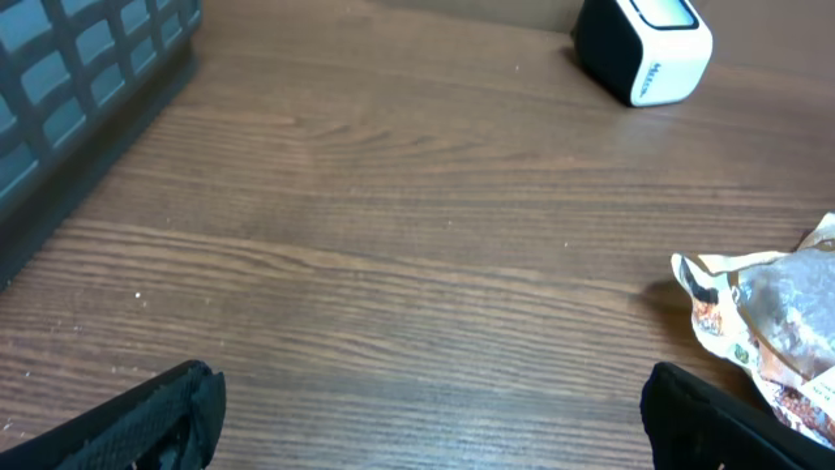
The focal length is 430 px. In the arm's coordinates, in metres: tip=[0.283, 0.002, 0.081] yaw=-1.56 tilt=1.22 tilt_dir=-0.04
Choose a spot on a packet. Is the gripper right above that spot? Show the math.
Packet: pixel (761, 293)
Going straight down, the gripper lands: below the image
Error right in the image ≈ 0.193 m
Error up in the image ≈ 0.091 m
Image right, in the arm's axes = (cos(yaw), sin(yaw)) = (cos(-1.56), sin(-1.56)) = (0.011, -1.000)
Image up, in the arm's axes = (-sin(yaw), cos(yaw)) = (1.000, 0.011)
Move = error right × image right + error up × image up = 0.193 × (0.011, -1.000) + 0.091 × (1.000, 0.011) = (0.093, -0.192) m
Target = tip + move = (0.283, 0.002) + (0.093, -0.192) = (0.376, -0.190) m
Distance to move = √(0.093² + (-0.192)²) = 0.213 m
Lined up (within 0.02 m)? 0.213 ≥ 0.02, so no
